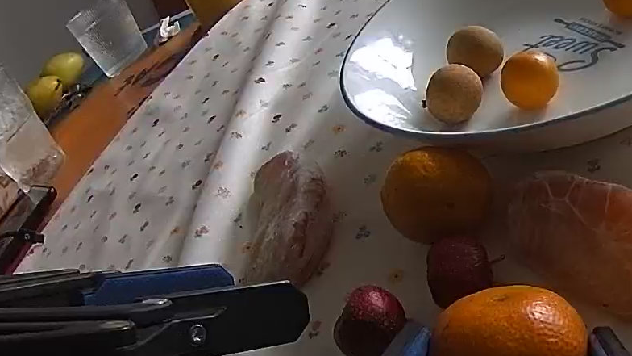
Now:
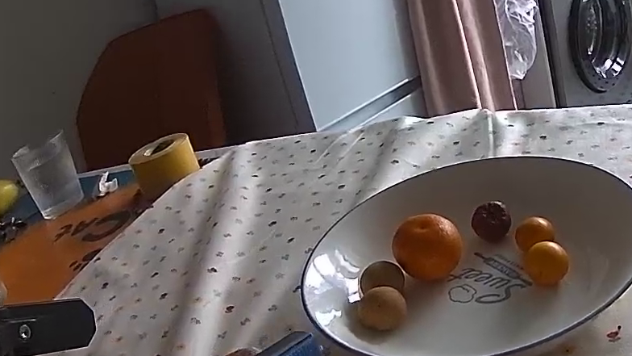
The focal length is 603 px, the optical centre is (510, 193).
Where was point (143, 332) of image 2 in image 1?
[186, 160]
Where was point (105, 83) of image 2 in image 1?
out of view
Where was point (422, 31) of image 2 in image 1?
out of view
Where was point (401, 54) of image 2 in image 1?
out of view
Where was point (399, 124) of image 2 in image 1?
out of view
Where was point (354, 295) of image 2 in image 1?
[408, 77]
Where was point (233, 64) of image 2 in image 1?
out of view
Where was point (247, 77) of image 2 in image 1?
out of view
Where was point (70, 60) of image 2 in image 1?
out of view
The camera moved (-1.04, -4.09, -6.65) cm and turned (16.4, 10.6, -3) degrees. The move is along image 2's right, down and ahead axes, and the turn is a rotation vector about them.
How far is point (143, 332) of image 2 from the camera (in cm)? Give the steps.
Same point in image 1: (186, 160)
Lens distortion: too large to triangulate
Depth by eye ~ 38.0 cm
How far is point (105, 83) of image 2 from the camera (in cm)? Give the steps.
Same point in image 1: out of view, so can't triangulate
Depth by eye ~ 117.1 cm
